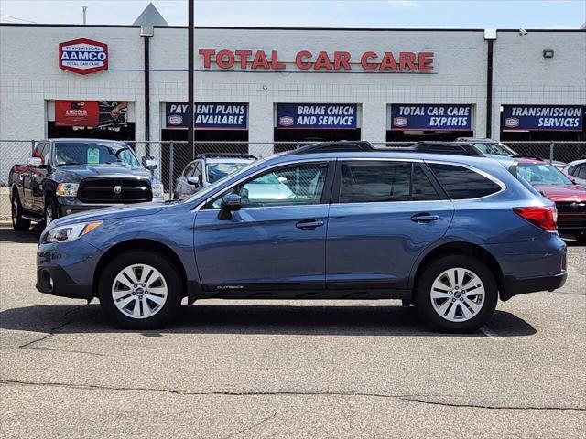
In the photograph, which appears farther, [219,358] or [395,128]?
[395,128]

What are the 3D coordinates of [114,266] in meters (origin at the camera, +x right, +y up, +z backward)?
(-1.70, -0.45, -7.84)

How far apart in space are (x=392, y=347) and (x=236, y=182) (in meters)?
2.19

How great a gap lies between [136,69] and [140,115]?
168 cm

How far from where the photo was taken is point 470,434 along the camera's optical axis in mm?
4980

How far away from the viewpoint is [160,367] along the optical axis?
6492 millimetres

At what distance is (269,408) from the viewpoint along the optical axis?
5.45 m

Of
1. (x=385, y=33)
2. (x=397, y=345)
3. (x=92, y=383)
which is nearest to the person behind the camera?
(x=92, y=383)

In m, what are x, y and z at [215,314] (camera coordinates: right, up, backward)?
(-0.83, -1.02, -8.88)

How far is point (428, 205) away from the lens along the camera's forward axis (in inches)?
313

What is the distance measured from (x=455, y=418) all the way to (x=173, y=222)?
3.57 metres

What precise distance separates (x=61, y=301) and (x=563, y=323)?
18.3ft

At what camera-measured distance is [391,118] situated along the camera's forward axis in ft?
103

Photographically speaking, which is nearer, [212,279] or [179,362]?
[179,362]

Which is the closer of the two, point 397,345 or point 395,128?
point 397,345

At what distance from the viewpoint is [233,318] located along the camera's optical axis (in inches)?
339

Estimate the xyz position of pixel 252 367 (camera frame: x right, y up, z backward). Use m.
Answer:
(-0.32, -1.17, -6.54)

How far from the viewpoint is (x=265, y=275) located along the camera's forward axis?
25.7ft

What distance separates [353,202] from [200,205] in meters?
1.49

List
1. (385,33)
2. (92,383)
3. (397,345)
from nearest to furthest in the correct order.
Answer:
(92,383) < (397,345) < (385,33)

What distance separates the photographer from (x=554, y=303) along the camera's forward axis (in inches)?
388

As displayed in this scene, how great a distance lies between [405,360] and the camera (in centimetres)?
682

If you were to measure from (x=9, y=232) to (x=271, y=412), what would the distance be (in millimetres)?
13921
